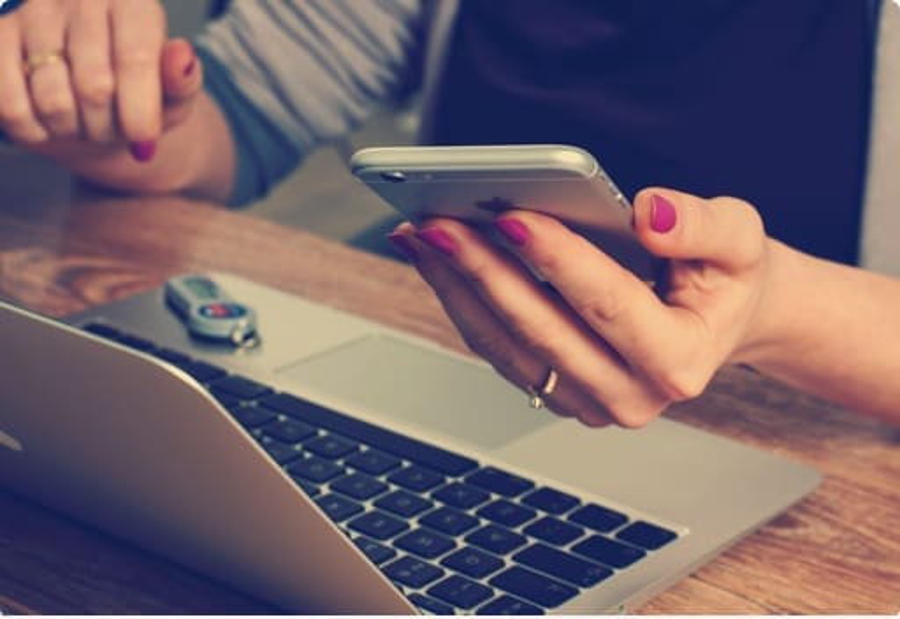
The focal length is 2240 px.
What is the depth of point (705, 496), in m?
0.714
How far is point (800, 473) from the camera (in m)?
0.737
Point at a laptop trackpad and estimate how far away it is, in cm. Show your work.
Pixel: (419, 389)
Endpoints: (282, 368), (556, 421)
Size in the image = √((556 − 282)² + (421 − 368)²) = 279 px
Physical size ≈ 9.8 cm
Distance = focal length × physical size ÷ size in the image = 2240 × 9.8 ÷ 279 = 78.7 cm
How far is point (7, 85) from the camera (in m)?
0.902
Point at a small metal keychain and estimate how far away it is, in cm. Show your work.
Pixel: (211, 312)
Endpoints: (166, 282), (259, 343)
Size in the image = √((259 − 166)² + (343 − 282)²) = 111 px
Physical size ≈ 4.0 cm
Distance = focal length × physical size ÷ size in the image = 2240 × 4.0 ÷ 111 = 80.7 cm
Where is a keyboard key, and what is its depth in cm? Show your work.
Pixel: (371, 435)
Endpoints: (264, 398), (473, 468)
Size in the image = √((473 − 264)² + (468 − 398)²) = 220 px
Physical size ≈ 7.2 cm
Distance = focal length × physical size ÷ size in the image = 2240 × 7.2 ÷ 220 = 73.3 cm
